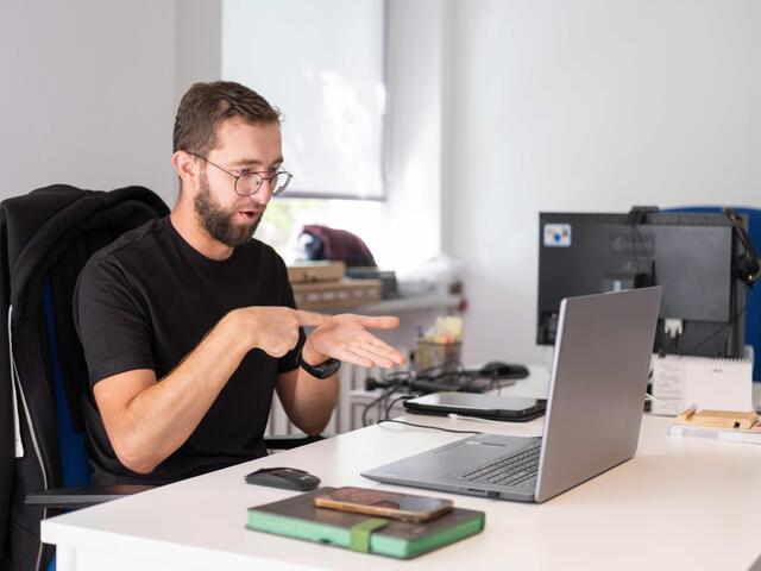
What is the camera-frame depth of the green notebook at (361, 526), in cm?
128.7
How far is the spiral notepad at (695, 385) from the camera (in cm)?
235.2
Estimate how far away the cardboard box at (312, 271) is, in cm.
393.0
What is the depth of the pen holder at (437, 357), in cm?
296.9
